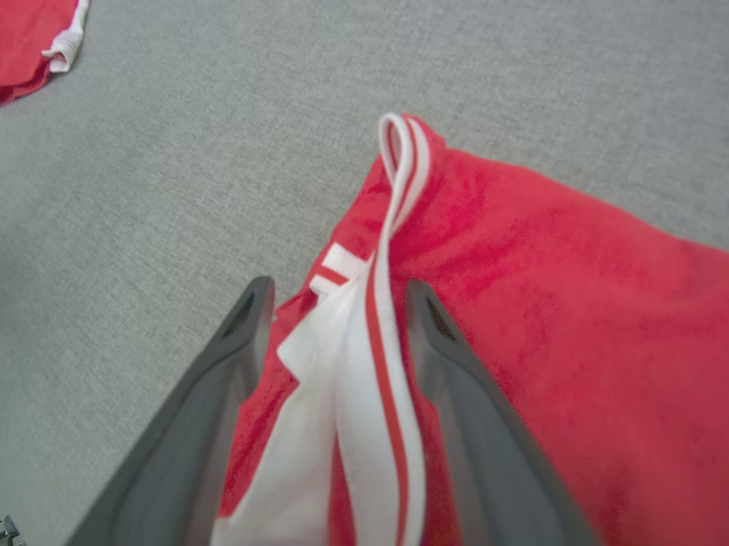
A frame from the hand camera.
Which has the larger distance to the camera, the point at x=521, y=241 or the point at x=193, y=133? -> Farther: the point at x=193, y=133
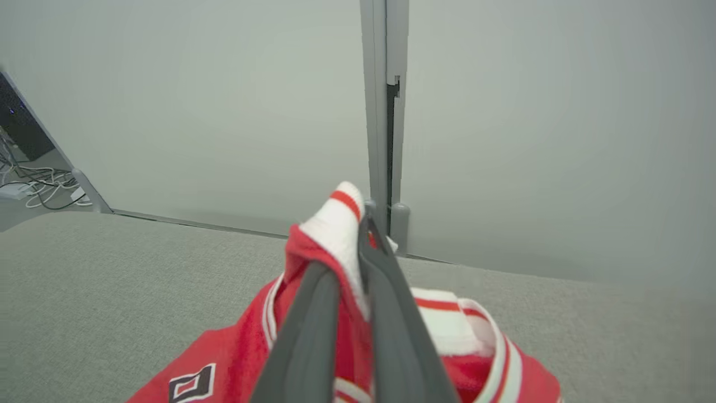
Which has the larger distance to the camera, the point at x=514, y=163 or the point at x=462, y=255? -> Farther: the point at x=462, y=255
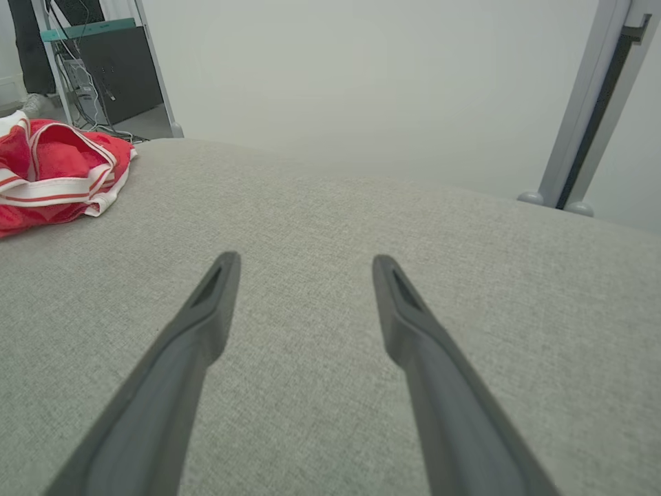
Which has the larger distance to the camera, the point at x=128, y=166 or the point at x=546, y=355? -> Farther: the point at x=128, y=166
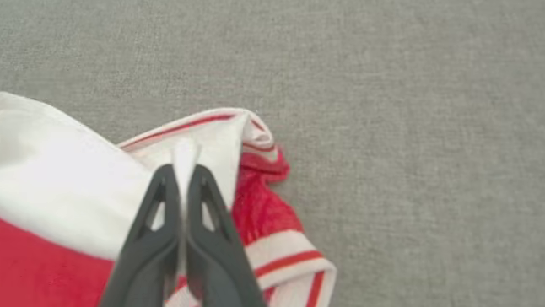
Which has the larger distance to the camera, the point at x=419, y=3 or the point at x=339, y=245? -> Farther: the point at x=419, y=3
